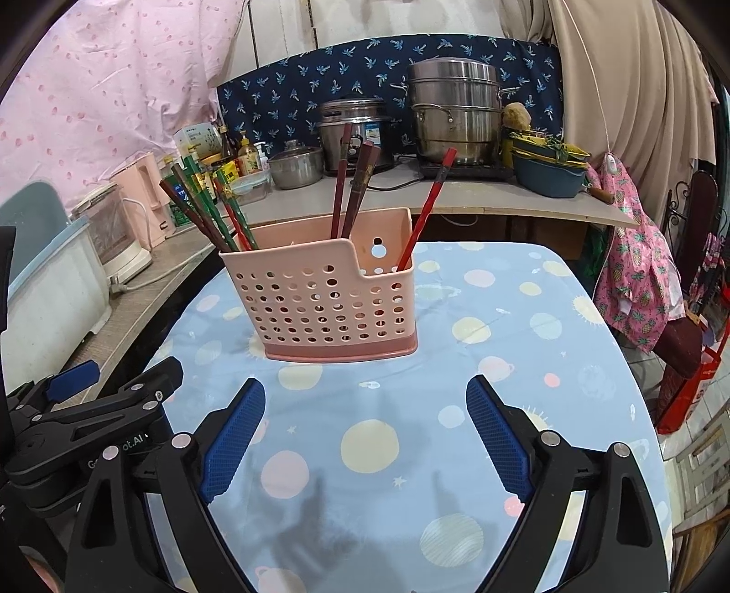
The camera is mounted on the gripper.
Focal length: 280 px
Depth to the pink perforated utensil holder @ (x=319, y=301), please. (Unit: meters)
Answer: 0.264
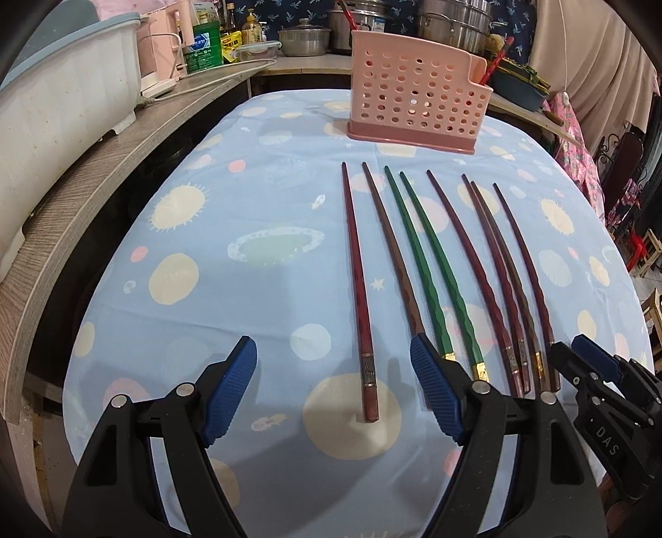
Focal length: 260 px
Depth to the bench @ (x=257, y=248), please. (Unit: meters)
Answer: 0.189
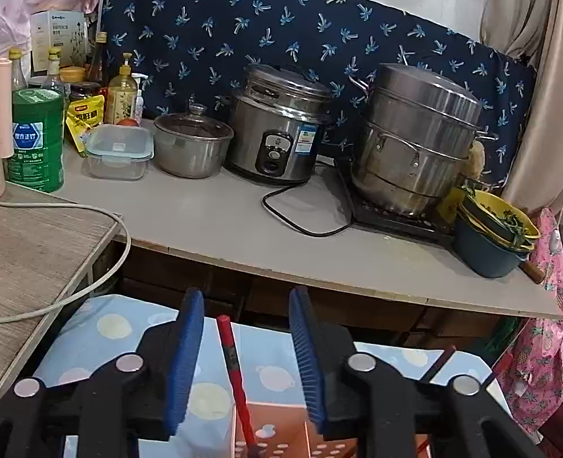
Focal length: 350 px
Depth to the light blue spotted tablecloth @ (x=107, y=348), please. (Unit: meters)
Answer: 0.385
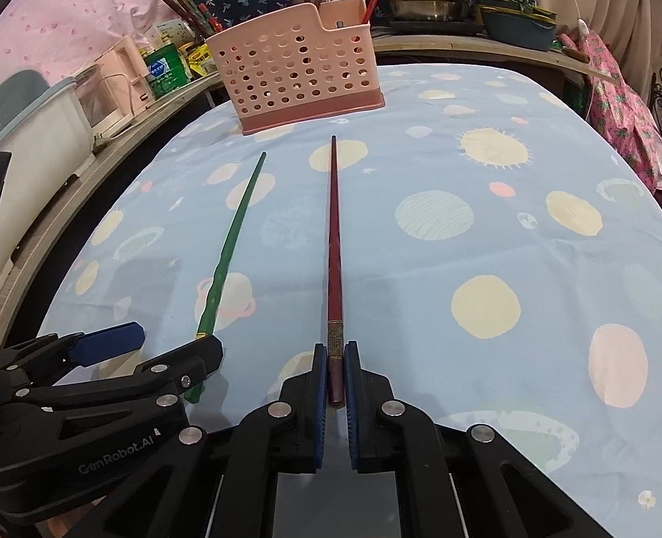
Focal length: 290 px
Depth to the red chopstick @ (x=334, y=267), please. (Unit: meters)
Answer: 0.156
